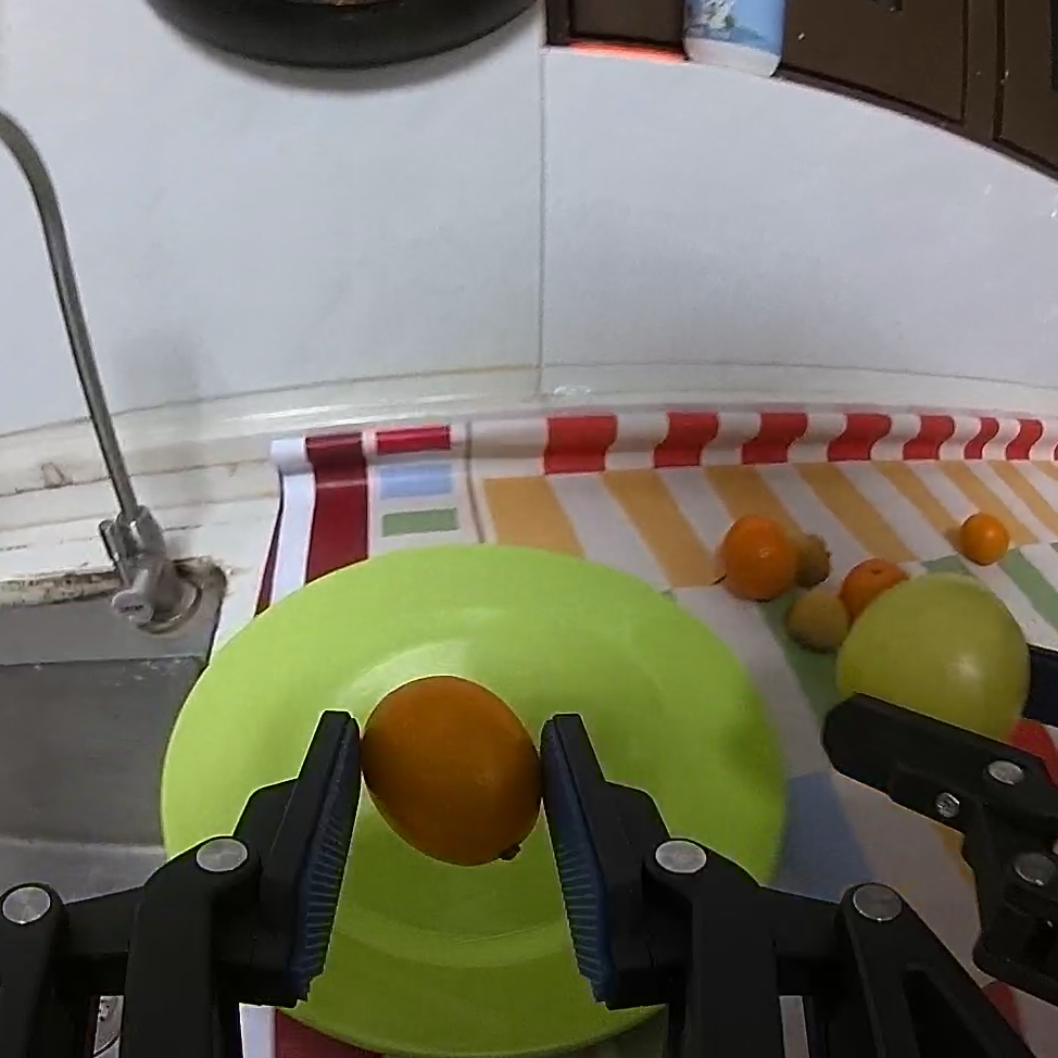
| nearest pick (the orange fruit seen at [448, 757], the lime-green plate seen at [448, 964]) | the orange fruit |
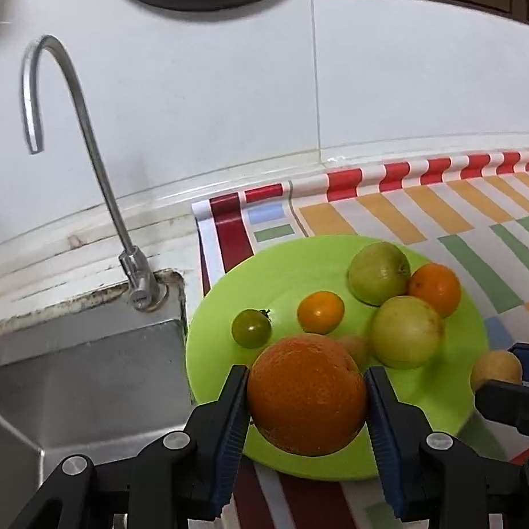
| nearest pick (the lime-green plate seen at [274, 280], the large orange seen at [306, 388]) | the large orange |
